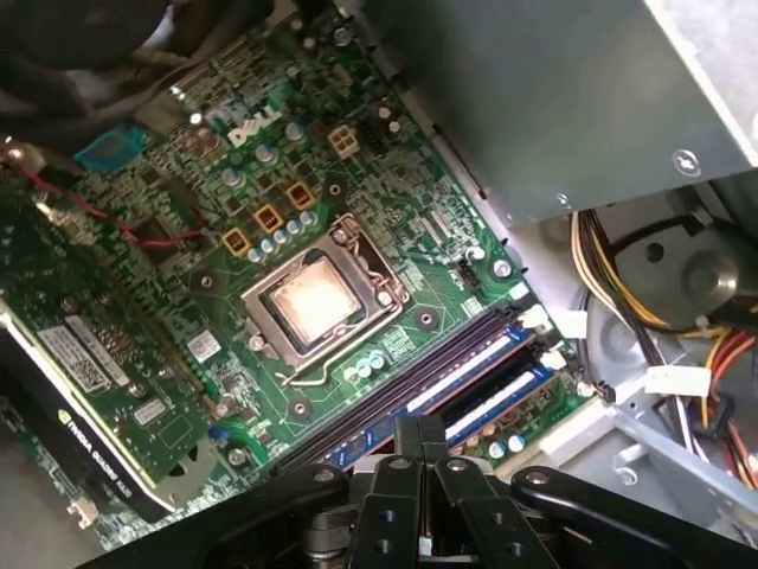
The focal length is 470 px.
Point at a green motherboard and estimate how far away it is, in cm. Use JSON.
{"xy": [296, 249], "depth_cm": 22.0}
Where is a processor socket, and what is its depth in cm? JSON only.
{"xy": [335, 293], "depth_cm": 21.9}
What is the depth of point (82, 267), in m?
0.199
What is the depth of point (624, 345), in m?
0.240
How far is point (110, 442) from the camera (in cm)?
15.5
